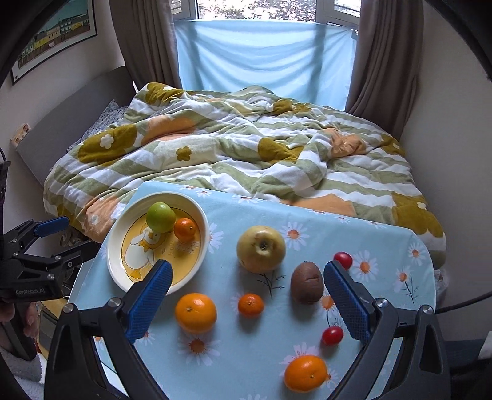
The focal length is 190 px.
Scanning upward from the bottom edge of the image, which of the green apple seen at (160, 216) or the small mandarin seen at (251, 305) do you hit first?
the small mandarin

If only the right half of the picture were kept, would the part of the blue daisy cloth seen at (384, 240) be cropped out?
no

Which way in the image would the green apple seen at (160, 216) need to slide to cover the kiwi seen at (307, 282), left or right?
right

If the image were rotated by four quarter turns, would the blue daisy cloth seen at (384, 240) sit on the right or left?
right

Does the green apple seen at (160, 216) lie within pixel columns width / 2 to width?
no

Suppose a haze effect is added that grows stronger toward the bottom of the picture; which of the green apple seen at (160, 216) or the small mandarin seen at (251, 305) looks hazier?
the small mandarin

